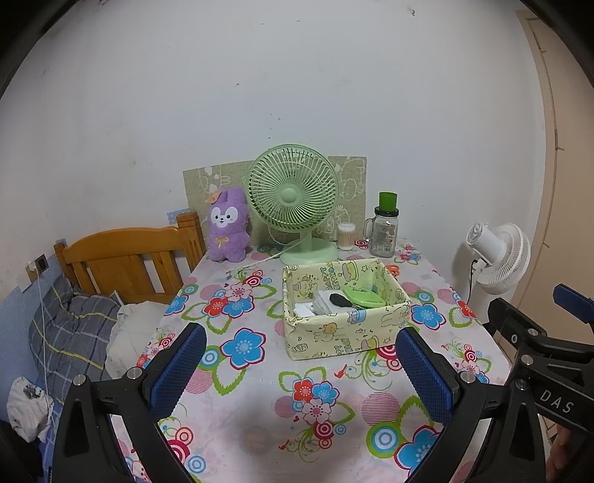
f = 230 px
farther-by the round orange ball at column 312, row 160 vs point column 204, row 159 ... Not in frame.
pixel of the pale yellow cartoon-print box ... column 345, row 334
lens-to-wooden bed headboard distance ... 749 mm.
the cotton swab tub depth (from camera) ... 689 mm.
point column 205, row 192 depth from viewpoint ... 689 mm.
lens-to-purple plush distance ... 642 mm.
